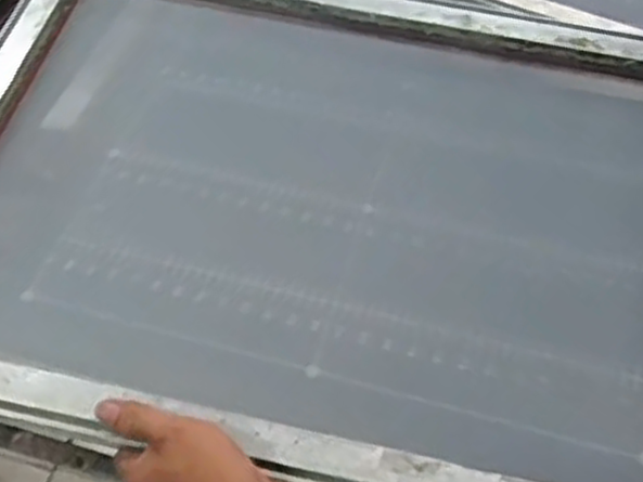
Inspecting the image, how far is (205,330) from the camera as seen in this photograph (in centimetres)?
66.3

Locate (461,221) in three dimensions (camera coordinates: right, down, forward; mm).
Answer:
(124, -19, 709)

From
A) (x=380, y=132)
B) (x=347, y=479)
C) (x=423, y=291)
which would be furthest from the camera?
(x=380, y=132)

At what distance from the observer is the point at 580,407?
61.1cm

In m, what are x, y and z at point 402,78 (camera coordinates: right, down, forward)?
(0.080, -0.159, 0.769)

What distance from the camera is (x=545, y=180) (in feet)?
2.381

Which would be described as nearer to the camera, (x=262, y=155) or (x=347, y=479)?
(x=347, y=479)

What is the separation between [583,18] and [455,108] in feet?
0.589

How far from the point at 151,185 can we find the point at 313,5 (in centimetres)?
23.7

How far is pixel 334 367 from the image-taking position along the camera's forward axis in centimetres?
64.1

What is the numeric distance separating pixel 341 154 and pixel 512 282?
19.4cm

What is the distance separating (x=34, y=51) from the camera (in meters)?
0.747

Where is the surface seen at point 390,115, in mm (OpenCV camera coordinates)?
(67, -121, 758)

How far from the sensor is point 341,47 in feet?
2.548

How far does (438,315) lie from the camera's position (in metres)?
0.660

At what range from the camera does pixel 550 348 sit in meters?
0.634

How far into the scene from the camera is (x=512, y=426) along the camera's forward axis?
607 mm

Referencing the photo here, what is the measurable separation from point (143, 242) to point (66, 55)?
226 millimetres

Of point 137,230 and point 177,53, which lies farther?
point 177,53

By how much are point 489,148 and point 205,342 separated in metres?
0.309

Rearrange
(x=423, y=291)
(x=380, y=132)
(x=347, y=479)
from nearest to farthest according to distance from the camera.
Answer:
(x=347, y=479) < (x=423, y=291) < (x=380, y=132)

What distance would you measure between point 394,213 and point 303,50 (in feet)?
0.639
